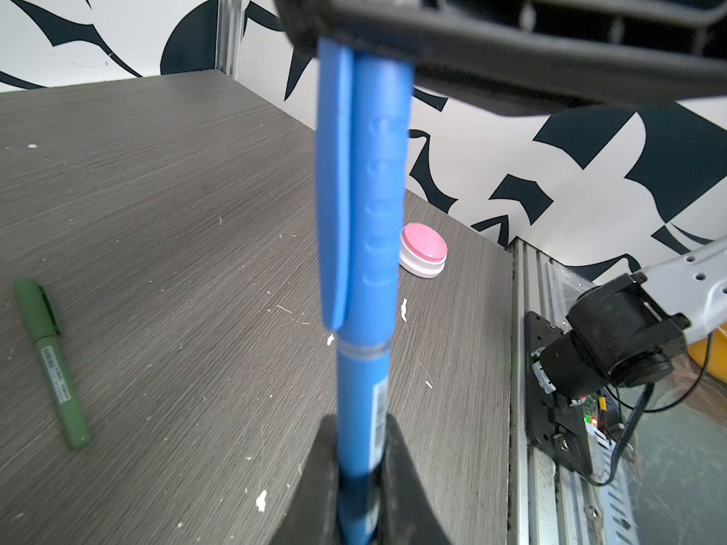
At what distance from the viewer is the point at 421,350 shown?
0.358 meters

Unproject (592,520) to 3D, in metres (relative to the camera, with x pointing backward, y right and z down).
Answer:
(-0.303, 0.216, 0.219)

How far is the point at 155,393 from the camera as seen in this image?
9.05 inches

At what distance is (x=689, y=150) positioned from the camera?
1.544 ft

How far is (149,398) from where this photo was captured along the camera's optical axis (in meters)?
0.227

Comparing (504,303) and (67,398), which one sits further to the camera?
(504,303)

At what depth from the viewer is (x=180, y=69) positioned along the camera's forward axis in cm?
58.7

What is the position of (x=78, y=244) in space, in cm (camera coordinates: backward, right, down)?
(-27.7, -26.7, -2.5)

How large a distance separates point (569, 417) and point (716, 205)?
0.435 m

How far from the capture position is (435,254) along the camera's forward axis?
0.437 meters

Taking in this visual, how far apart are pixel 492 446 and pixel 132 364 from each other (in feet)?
1.097

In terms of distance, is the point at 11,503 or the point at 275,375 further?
the point at 275,375

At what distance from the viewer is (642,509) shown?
331 mm

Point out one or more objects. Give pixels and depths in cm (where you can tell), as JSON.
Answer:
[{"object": "pink-topped disc", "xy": [423, 248], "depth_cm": 43.4}, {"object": "table", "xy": [145, 189], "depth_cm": 34.9}, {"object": "blue pen", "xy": [363, 377]}]

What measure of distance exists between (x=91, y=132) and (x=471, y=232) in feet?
1.958

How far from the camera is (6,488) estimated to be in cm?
17.5

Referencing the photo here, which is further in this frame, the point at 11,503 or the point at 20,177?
the point at 20,177

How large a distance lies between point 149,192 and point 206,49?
0.446 m
